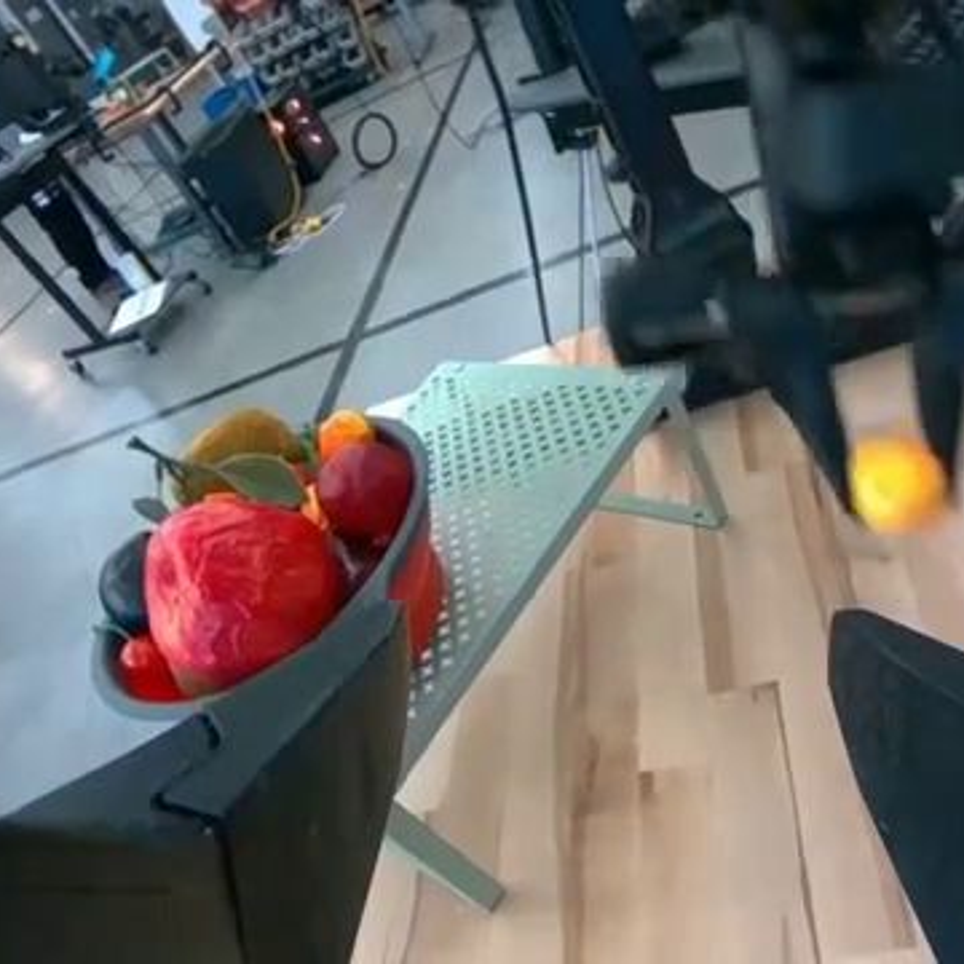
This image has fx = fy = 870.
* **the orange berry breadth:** 2.9 cm.
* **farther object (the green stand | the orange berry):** The green stand.
